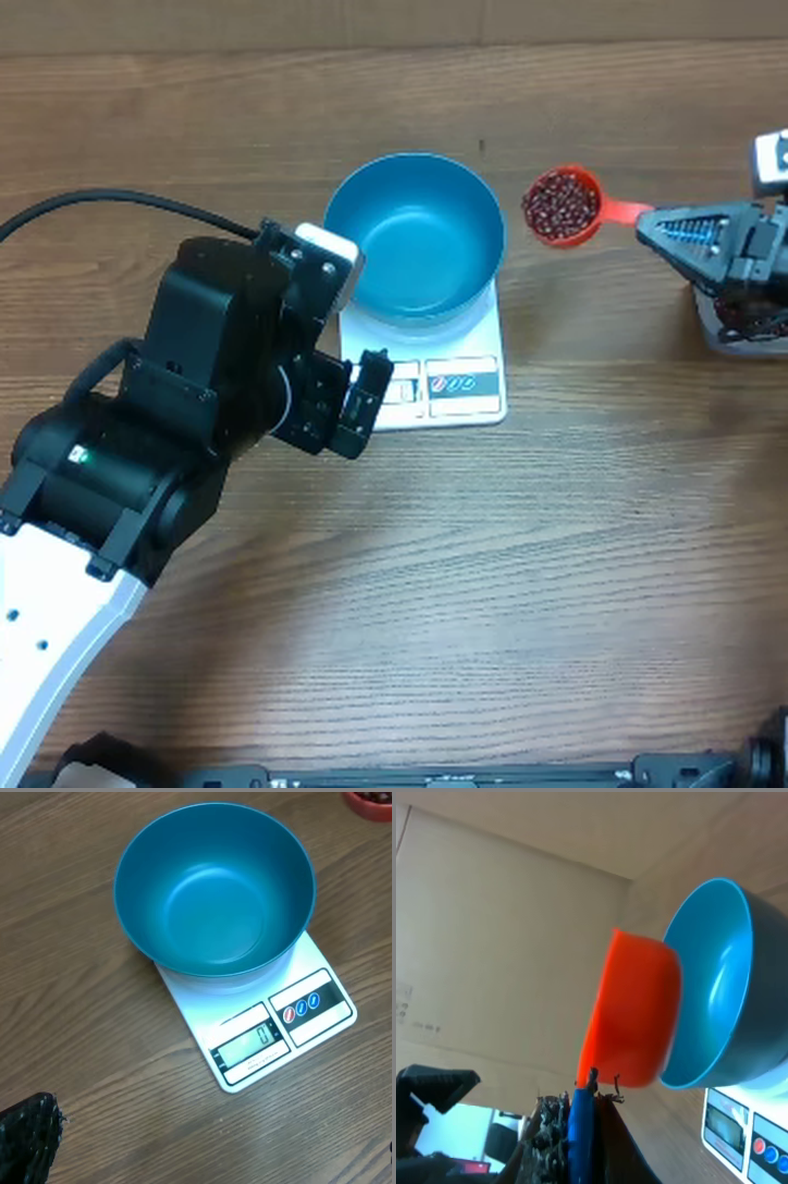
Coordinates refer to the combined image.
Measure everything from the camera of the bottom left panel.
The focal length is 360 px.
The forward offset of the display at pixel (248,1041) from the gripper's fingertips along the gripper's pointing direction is 21 cm.
